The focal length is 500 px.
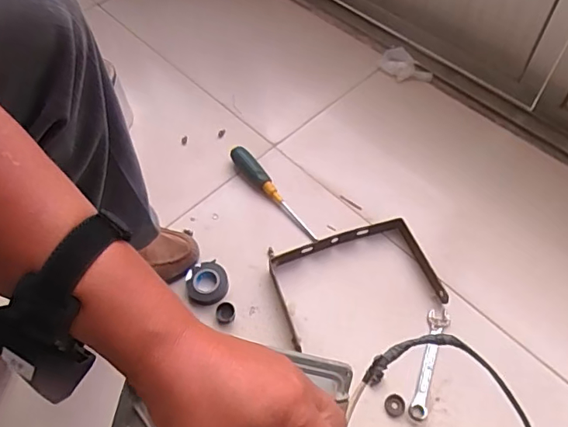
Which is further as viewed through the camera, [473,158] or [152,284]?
[473,158]

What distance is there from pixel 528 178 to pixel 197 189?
1.769 feet

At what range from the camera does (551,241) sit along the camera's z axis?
2.462 ft

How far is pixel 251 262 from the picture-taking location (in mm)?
754

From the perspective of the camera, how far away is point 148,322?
0.900ft

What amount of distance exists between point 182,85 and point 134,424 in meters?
0.736

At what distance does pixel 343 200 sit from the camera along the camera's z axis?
0.810 metres

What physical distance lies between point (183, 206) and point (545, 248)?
0.560m

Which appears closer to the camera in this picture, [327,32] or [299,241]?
[299,241]

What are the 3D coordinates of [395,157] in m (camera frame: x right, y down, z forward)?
(0.190, -0.096, 0.855)

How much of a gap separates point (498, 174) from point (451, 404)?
376 millimetres

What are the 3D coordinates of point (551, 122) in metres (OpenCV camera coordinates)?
(0.446, -0.153, 0.837)

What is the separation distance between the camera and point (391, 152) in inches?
33.95

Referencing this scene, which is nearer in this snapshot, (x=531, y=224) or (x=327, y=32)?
(x=531, y=224)

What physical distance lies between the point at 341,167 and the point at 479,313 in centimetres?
31.9

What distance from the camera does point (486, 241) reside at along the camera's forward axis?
75.4 centimetres

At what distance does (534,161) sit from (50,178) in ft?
2.524

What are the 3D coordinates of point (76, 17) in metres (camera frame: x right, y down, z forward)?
(-0.168, -0.158, 0.391)

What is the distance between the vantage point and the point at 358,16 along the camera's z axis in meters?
1.049

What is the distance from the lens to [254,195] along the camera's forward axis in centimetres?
81.8

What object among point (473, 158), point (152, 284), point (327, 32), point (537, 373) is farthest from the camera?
point (327, 32)

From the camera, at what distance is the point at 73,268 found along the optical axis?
0.891 ft

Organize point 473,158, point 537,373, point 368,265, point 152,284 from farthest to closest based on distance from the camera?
point 473,158 → point 368,265 → point 537,373 → point 152,284
